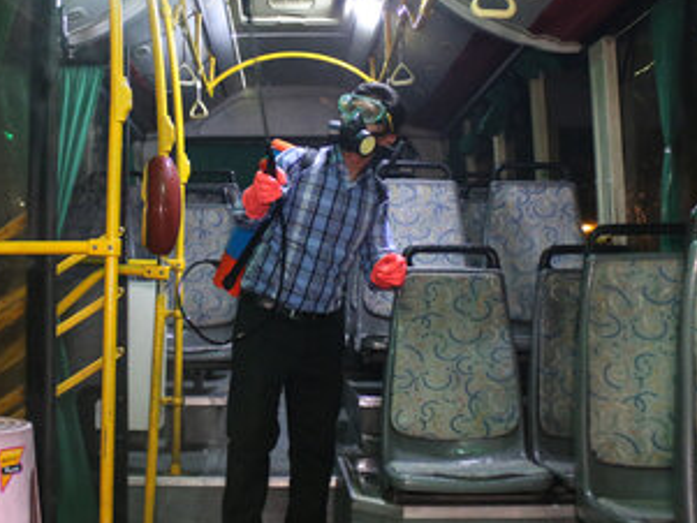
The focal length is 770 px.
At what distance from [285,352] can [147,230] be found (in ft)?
3.42

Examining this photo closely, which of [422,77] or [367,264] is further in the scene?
[422,77]

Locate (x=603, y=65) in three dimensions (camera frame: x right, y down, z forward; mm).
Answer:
(1803, -1410, 5746)

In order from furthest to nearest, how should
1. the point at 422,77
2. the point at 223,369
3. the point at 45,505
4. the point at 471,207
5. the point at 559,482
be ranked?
the point at 422,77 > the point at 471,207 > the point at 223,369 > the point at 559,482 > the point at 45,505

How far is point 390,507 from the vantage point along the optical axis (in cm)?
298

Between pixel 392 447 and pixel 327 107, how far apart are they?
936 cm

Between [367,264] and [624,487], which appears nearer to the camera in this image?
[624,487]

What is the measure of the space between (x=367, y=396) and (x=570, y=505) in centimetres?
162

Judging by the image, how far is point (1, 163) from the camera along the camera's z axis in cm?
291

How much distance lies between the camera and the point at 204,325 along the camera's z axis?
533 cm

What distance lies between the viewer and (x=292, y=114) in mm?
12125

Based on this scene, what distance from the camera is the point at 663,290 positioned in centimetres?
286

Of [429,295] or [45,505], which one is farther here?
[429,295]

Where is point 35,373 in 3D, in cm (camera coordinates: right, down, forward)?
(-111, 40, 264)

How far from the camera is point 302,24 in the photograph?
7.97 metres

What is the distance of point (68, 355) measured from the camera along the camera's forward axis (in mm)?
2969

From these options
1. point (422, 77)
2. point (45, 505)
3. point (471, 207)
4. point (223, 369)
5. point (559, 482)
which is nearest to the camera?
point (45, 505)

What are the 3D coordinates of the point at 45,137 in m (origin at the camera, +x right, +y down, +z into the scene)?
(-1.12, -0.45, 2.71)

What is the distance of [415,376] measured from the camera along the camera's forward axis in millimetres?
3402

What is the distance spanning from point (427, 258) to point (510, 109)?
3.32 m

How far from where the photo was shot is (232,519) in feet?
11.0

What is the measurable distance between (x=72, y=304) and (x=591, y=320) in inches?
80.3

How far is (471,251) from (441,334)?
0.45 meters
